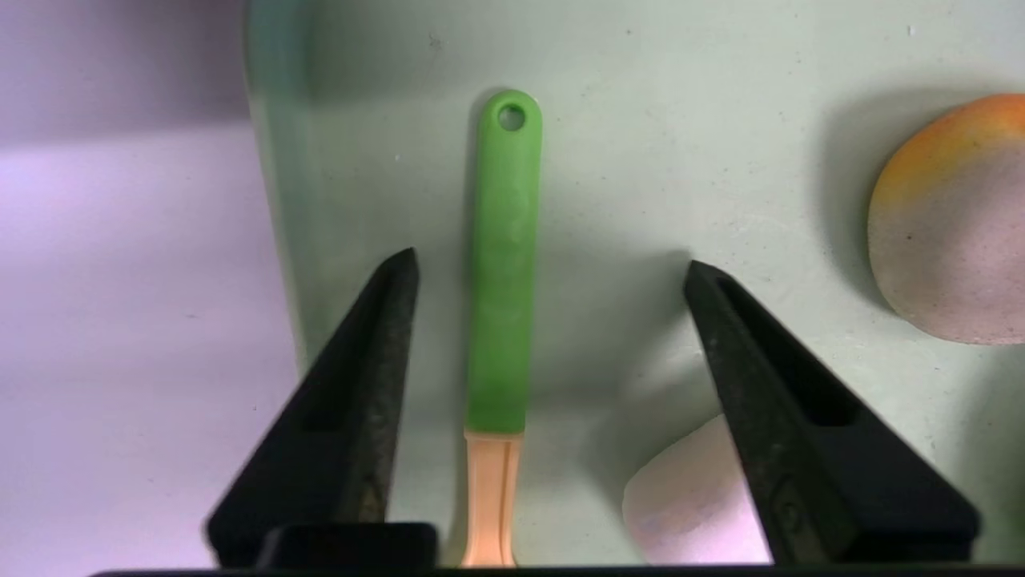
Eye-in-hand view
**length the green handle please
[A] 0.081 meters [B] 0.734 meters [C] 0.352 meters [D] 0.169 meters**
A

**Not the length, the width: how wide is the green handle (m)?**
0.014 meters

